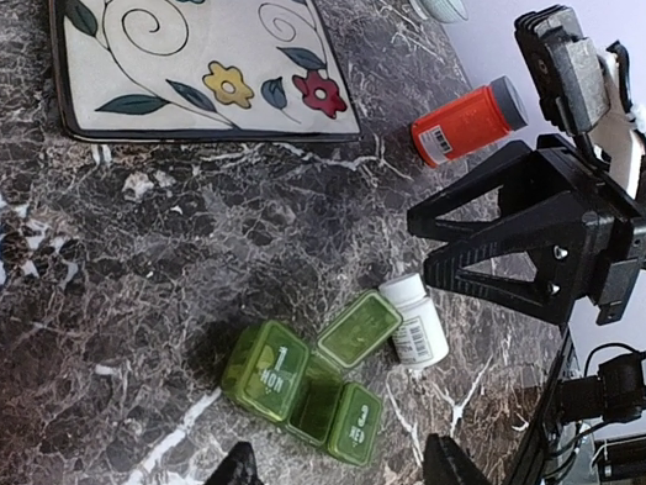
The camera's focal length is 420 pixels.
In this photo, which way should my eyes move to go from the floral tile seen at (162,64) to the orange bottle seen at (487,114), left or right?
right
After mirroring the image left-to-right, is the orange bottle seen at (487,114) on the left or right side?
left
If someone viewed this photo upside down, would the white bottle seen at (422,343) look higher than the floral tile seen at (162,64) to them?
yes
Which direction should a lid resting on the white bottle seen at (422,343) be shifted in the image to cover the floral tile seen at (162,64) instead, right or left?
left
